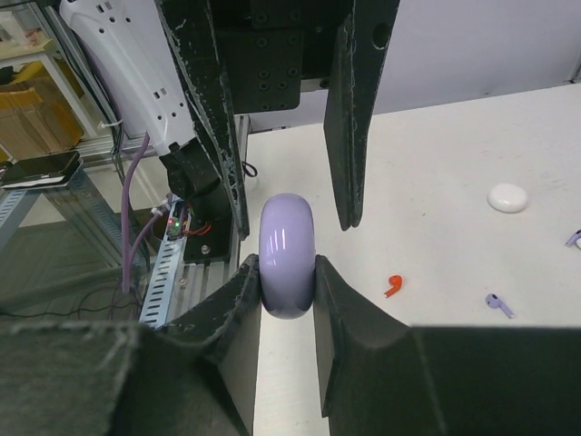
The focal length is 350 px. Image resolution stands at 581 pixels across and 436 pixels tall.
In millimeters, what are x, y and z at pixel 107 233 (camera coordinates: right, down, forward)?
(-551, 40, 1050)

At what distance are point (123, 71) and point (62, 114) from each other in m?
0.488

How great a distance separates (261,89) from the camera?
0.583 feet

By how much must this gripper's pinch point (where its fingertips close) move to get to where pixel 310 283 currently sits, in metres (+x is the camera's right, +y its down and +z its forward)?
(0.008, 0.005, -0.024)

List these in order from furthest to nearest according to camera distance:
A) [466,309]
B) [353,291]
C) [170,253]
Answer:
[170,253] → [466,309] → [353,291]

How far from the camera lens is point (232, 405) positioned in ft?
0.226

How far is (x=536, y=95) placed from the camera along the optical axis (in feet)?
2.215

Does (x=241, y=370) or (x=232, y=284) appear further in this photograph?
(x=232, y=284)

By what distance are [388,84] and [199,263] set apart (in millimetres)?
550

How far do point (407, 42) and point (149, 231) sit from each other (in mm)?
606

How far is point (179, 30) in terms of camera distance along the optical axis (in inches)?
4.90

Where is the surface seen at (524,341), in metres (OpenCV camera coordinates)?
(0.022, 0.012, 0.033)

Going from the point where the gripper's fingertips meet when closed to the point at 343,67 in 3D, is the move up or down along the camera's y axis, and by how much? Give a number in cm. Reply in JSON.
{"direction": "up", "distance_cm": 7.9}

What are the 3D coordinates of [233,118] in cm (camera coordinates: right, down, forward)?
(-2.4, -4.1, 14.3)

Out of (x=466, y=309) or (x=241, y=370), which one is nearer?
(x=241, y=370)

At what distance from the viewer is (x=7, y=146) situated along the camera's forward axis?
788 mm

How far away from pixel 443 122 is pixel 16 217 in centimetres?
84.2

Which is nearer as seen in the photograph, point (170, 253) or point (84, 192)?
point (170, 253)

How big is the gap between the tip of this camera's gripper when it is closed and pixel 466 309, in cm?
33.3

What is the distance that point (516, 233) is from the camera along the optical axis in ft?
1.518

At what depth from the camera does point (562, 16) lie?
672mm

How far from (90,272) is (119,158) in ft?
1.529

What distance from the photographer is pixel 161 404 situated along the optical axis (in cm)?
4.1

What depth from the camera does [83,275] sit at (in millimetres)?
1047

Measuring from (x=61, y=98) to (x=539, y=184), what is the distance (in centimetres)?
94.9

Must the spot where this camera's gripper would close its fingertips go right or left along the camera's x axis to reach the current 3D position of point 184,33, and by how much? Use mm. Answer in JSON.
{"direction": "left", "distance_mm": 37}

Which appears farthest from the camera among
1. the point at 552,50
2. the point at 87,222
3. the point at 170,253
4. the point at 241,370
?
the point at 87,222
